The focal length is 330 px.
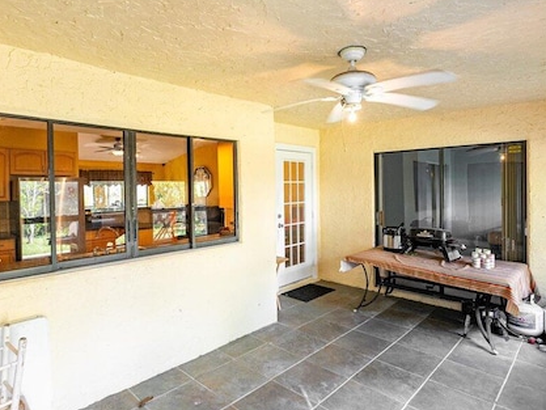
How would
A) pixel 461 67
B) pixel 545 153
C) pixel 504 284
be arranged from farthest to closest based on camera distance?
1. pixel 545 153
2. pixel 504 284
3. pixel 461 67

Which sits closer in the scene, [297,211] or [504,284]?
[504,284]

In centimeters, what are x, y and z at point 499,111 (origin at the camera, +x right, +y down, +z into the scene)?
(239, -100, 375)

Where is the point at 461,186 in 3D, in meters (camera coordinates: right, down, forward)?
(2.20, -0.23, 4.15)

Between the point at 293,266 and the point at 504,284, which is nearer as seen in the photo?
the point at 504,284

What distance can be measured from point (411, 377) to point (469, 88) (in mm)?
2463

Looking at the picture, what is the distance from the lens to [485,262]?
348 centimetres

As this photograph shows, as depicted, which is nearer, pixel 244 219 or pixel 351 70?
pixel 351 70

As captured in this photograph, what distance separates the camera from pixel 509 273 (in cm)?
329

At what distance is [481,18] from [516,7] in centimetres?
14

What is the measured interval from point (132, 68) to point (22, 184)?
3.69ft

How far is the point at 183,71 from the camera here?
2.36m

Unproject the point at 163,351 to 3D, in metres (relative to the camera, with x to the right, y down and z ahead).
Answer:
(-0.91, 1.19, 2.71)

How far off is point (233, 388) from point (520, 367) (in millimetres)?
2326

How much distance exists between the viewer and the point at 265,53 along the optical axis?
207 centimetres

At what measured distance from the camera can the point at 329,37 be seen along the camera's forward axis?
1864 millimetres

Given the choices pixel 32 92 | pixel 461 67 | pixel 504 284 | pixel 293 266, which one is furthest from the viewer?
pixel 293 266

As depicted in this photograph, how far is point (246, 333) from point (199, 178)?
64.1 inches

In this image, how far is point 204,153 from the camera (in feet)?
10.3

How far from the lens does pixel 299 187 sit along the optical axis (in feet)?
16.6

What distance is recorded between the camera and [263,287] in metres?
3.58

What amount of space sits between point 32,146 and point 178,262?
4.59ft

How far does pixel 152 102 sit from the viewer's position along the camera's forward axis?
2.54m
